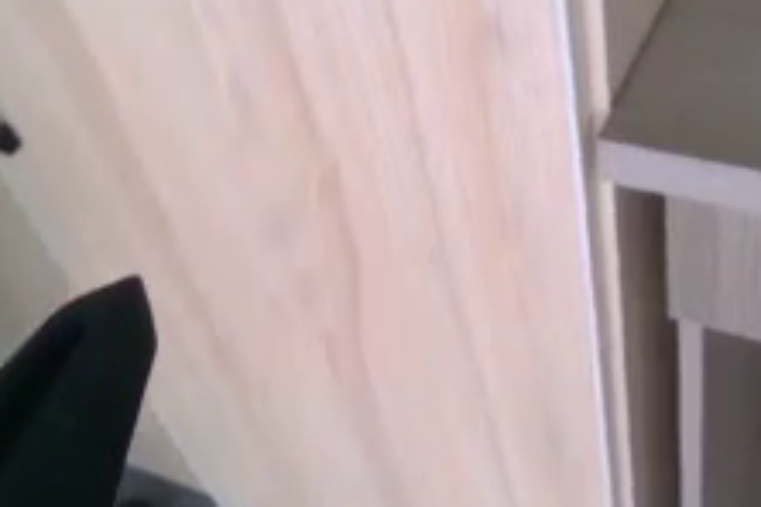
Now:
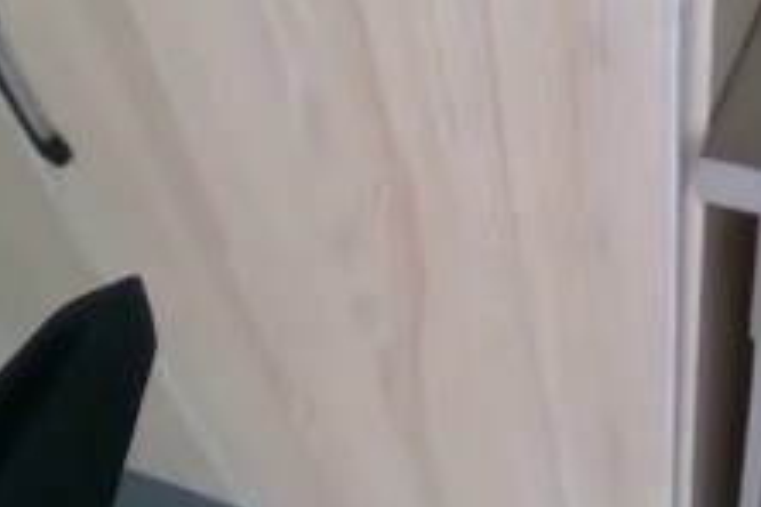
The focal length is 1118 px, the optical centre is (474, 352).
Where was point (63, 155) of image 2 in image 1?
[11, 144]
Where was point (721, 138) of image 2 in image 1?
[623, 120]
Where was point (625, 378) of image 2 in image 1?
[554, 360]
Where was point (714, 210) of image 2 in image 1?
[623, 192]
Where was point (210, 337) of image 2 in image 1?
[166, 323]
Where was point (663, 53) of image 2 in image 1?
[555, 36]
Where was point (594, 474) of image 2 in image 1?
[535, 456]
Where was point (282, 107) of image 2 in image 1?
[210, 94]
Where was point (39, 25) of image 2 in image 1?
out of view
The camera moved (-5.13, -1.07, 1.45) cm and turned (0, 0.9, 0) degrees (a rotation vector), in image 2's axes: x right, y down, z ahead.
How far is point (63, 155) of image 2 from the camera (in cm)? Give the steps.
In image 1: (11, 144)
Lens distortion: small
Without the rotation = (11, 144) rotated by (0, -0.9, 0) degrees = (-10, 143)
Shift in x = -10 − 63 = -73 px
Pixels from centre = -10 − 474 = -484 px
Depth = (focal length × move right − pixels from centre × move ahead) ÷ shift = (1118 × (-5.13) − (-484) × 1.45) ÷ (-73) = (-5735.34 − (-701.8)) ÷ (-73) = -5033.54 ÷ (-73) = 69.0 cm
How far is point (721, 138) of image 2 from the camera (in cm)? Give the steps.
In image 1: (623, 120)
Lens distortion: small
Without the rotation = (623, 120) rotated by (0, -0.9, 0) degrees = (605, 120)
Shift in x = 605 − 721 = -116 px
Pixels from centre = 605 − 474 = 131 px
Depth = (focal length × move right − pixels from centre × move ahead) ÷ shift = (1118 × (-5.13) − 131 × 1.45) ÷ (-116) = (-5735.34 − 189.95) ÷ (-116) = -5925.29 ÷ (-116) = 51.1 cm
